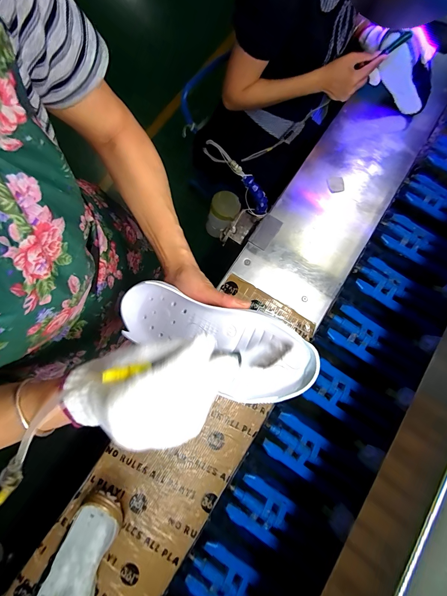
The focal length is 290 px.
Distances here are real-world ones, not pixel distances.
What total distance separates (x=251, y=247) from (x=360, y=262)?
0.278 meters

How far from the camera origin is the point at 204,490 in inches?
23.41

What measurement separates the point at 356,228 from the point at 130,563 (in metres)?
0.831

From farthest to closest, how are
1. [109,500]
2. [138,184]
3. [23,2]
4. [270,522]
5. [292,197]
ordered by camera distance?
[292,197]
[270,522]
[109,500]
[138,184]
[23,2]

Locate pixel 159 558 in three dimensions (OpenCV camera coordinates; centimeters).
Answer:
(-11.8, 47.8, 58.0)

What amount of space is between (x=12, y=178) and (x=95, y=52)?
15.2cm

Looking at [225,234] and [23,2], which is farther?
[225,234]

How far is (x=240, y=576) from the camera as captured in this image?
61.8 cm

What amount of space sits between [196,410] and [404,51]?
2.787 ft

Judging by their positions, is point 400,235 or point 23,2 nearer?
point 23,2

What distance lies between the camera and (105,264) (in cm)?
38.9

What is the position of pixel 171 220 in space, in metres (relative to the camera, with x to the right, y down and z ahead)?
(-0.069, -0.105, 0.379)

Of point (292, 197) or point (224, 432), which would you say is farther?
point (292, 197)

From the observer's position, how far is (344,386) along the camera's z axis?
668 millimetres

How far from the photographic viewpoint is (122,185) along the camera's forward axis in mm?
384

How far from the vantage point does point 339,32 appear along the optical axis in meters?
0.612

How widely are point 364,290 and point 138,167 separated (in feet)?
1.912

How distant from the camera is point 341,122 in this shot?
0.752 m

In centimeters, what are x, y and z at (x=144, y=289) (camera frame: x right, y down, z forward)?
(-10.1, -1.3, 37.7)

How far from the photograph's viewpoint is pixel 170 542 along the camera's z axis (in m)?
0.586

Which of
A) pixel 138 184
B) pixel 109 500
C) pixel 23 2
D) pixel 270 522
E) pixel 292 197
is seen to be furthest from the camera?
pixel 292 197

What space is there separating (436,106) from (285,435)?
1278mm

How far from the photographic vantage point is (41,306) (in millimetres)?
232
